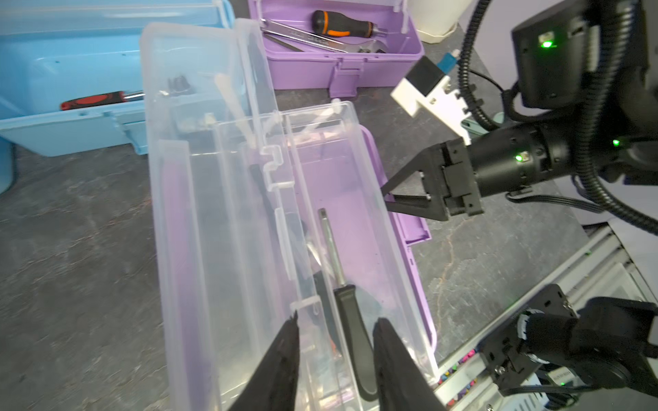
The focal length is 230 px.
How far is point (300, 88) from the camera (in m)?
0.390
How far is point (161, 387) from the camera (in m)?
0.246
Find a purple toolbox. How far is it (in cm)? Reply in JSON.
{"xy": [316, 67], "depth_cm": 34.8}
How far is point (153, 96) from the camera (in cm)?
12.8
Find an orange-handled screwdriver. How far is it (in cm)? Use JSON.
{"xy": [332, 23], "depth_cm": 40.9}
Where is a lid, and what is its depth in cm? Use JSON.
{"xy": [120, 14], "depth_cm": 29.4}
